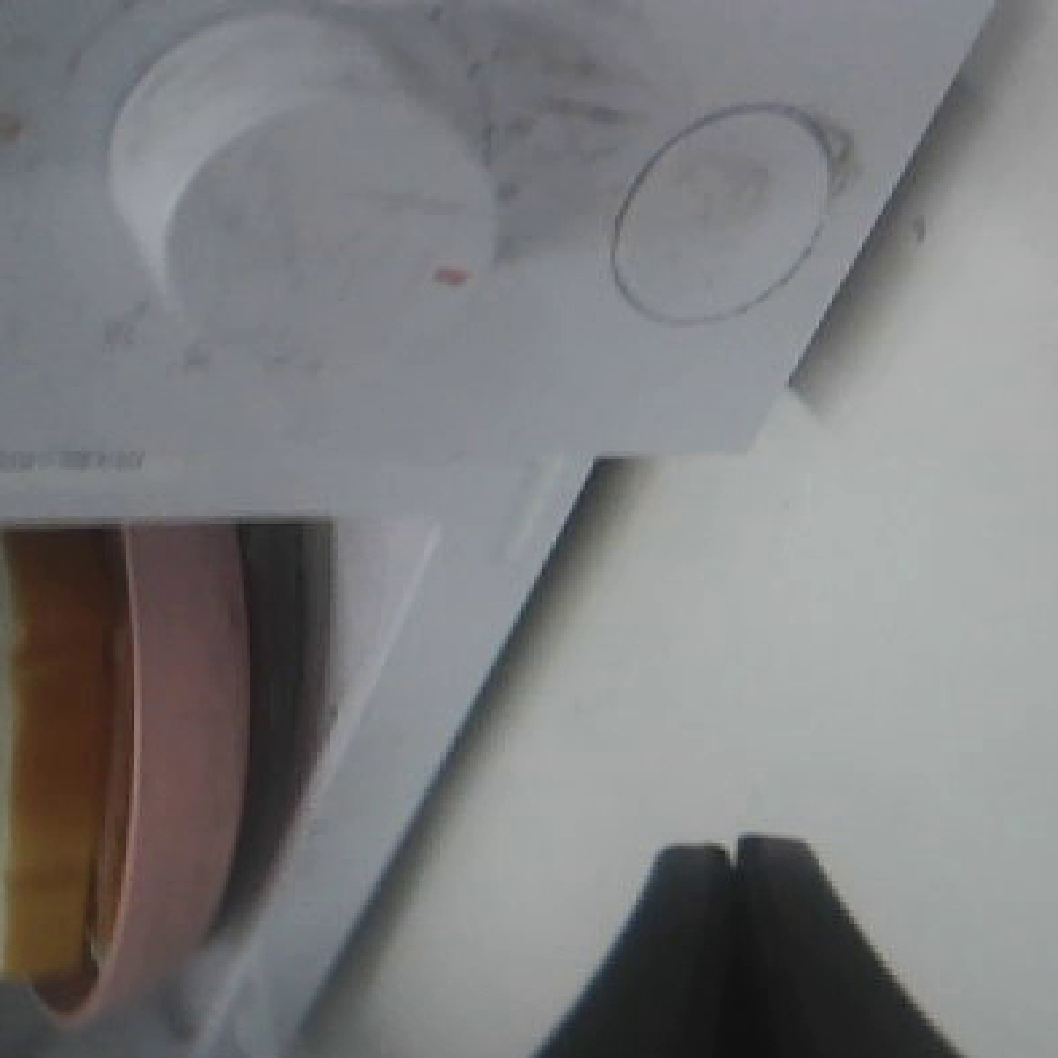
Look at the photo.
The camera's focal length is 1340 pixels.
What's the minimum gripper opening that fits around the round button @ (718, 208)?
3 centimetres
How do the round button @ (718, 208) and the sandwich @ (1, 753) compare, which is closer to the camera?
The round button
